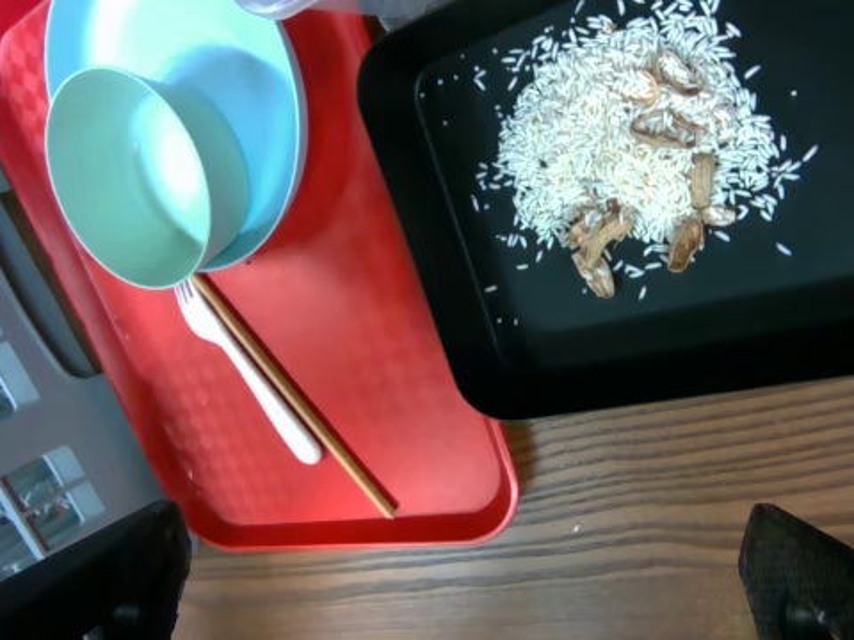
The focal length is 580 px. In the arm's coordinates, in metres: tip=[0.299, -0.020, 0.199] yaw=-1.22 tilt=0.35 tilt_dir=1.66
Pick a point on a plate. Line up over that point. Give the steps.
Plate: at (198, 45)
Spot straight below the gripper: (610, 259)
Offset right in the picture ~ -0.233 m
Offset up in the picture ~ 0.102 m
Picture right, in the arm's axes = (cos(yaw), sin(yaw)) = (cos(-1.22), sin(-1.22)) = (0.344, -0.939)
Picture up, in the arm's axes = (-sin(yaw), cos(yaw)) = (0.939, 0.344)
Move = offset right * picture right + offset up * picture up = -0.233 * (0.344, -0.939) + 0.102 * (0.939, 0.344) = (0.016, 0.254) m
Target = tip + move = (0.299, -0.020) + (0.016, 0.254) = (0.315, 0.234) m
Distance to move = sqrt(0.016**2 + 0.254**2) = 0.255 m
Lined up already (within 0.02 m)? 0.255 >= 0.02, so no
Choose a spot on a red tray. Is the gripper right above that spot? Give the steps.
Red tray: at (324, 292)
Spot straight below the gripper: (610, 259)
Offset right in the picture ~ -0.167 m
Offset up in the picture ~ -0.036 m
Picture right, in the arm's axes = (cos(yaw), sin(yaw)) = (cos(-1.22), sin(-1.22)) = (0.344, -0.939)
Picture up, in the arm's axes = (-sin(yaw), cos(yaw)) = (0.939, 0.344)
Move = offset right * picture right + offset up * picture up = -0.167 * (0.344, -0.939) + (-0.036) * (0.939, 0.344) = (-0.091, 0.144) m
Target = tip + move = (0.299, -0.020) + (-0.091, 0.144) = (0.208, 0.124) m
Distance to move = sqrt((-0.091)**2 + 0.144**2) = 0.170 m
Lined up (within 0.02 m)? 0.170 >= 0.02, so no
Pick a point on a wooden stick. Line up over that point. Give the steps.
Wooden stick: at (258, 354)
Spot straight below the gripper: (610, 259)
Offset right in the picture ~ -0.219 m
Offset up in the picture ~ -0.084 m
Picture right, in the arm's axes = (cos(yaw), sin(yaw)) = (cos(-1.22), sin(-1.22)) = (0.344, -0.939)
Picture up, in the arm's axes = (-sin(yaw), cos(yaw)) = (0.939, 0.344)
Move = offset right * picture right + offset up * picture up = -0.219 * (0.344, -0.939) + (-0.084) * (0.939, 0.344) = (-0.154, 0.177) m
Target = tip + move = (0.299, -0.020) + (-0.154, 0.177) = (0.145, 0.157) m
Distance to move = sqrt((-0.154)**2 + 0.177**2) = 0.235 m
Lined up already (within 0.02 m)? 0.235 >= 0.02, so no
